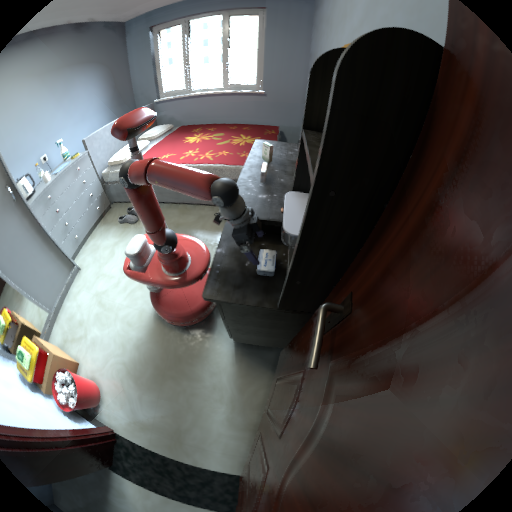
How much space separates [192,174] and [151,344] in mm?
1158

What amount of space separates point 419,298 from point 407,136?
0.196 metres

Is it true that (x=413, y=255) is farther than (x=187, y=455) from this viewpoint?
No

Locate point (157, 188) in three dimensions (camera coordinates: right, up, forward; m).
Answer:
(-1.001, 0.686, 1.750)

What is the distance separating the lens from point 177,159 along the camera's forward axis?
164.1cm

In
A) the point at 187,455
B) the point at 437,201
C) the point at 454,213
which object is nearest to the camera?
the point at 454,213

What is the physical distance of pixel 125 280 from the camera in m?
1.374

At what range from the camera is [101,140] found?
1487 millimetres

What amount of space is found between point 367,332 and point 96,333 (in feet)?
5.545

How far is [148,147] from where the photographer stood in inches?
76.52

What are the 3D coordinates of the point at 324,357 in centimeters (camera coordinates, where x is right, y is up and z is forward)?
(13.2, -19.5, 32.9)

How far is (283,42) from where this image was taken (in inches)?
54.50

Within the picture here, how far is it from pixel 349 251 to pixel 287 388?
0.475 m

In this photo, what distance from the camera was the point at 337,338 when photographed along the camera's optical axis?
300 mm

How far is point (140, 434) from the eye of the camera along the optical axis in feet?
2.318

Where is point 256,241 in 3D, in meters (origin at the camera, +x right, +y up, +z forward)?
(0.002, 0.058, 0.780)

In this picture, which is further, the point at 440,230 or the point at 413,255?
the point at 413,255

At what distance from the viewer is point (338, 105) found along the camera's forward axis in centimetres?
16.1

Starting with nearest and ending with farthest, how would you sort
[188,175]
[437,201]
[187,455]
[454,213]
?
[454,213] → [437,201] → [188,175] → [187,455]

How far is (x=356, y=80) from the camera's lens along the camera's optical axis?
0.131 metres

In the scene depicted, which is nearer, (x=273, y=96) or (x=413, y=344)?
(x=413, y=344)

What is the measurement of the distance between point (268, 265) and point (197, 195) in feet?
1.100

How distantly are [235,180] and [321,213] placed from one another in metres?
1.522
